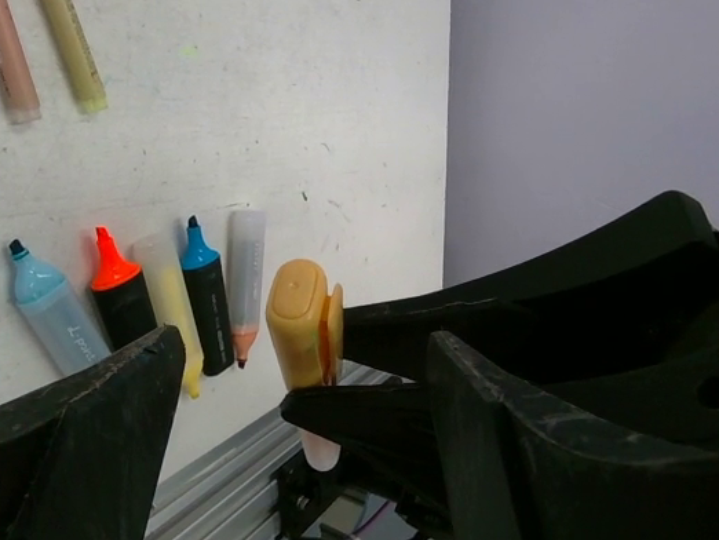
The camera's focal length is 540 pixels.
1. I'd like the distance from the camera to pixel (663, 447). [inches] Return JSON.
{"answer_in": 2.7}
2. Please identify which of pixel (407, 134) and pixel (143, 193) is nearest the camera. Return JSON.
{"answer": "pixel (143, 193)"}
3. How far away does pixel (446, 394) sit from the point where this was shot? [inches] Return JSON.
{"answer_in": 4.7}
